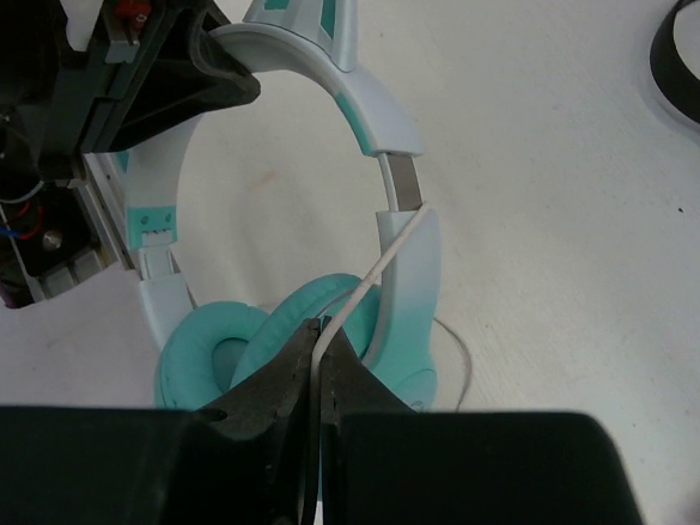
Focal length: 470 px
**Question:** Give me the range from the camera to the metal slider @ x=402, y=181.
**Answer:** ~15.5 cm

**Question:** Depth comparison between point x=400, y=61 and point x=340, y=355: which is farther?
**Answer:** point x=400, y=61

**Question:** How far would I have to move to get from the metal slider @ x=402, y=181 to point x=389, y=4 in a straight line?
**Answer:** ~36.4 cm

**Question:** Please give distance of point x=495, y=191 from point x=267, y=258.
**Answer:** ~19.9 cm

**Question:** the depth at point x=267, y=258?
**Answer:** ~40.0 cm

